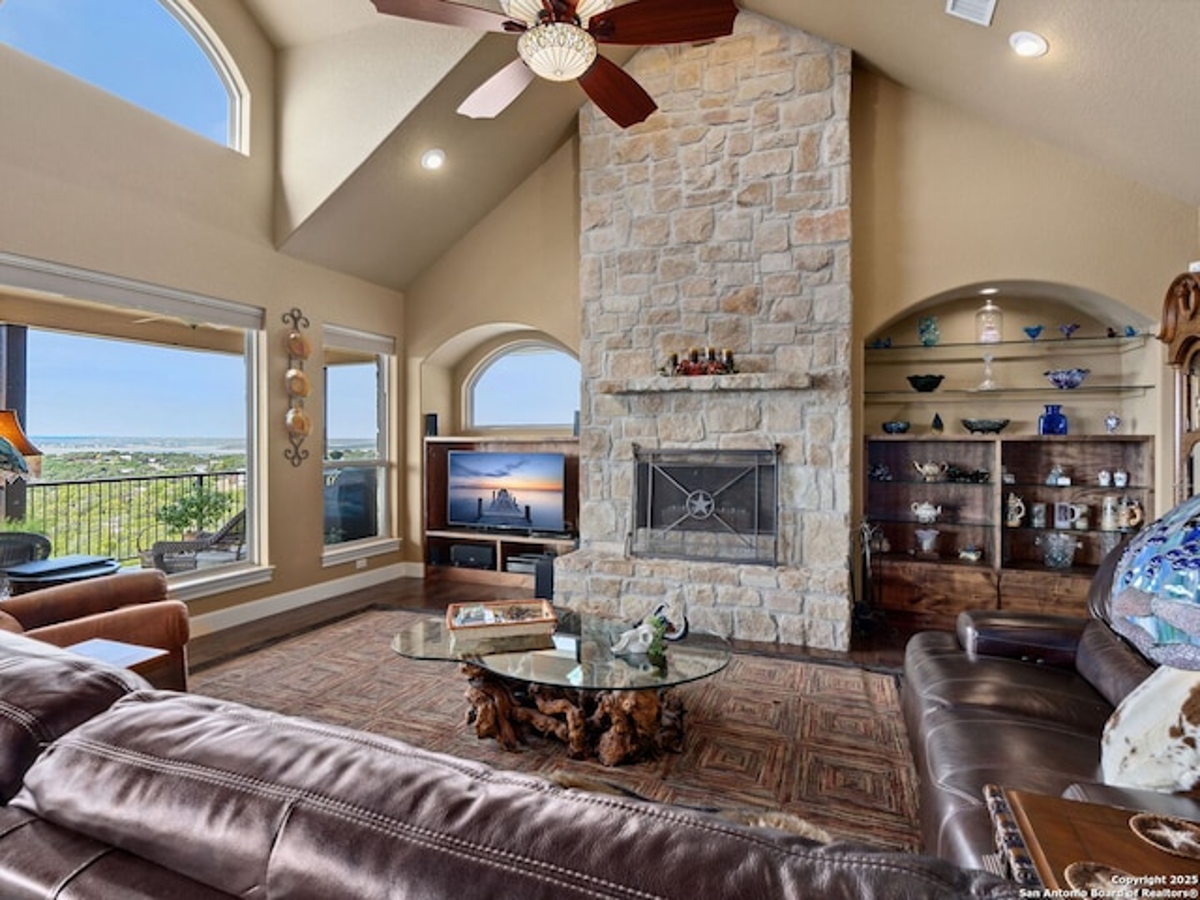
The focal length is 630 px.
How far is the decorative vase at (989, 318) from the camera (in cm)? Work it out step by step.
Edges: (990, 297), (990, 344)
Physical size ≈ 31.3 cm
Apparent size = 344 − 297 = 47 px
Distance = focal length × physical size ÷ apparent size = 630 × 31.3 ÷ 47 = 419.6 cm
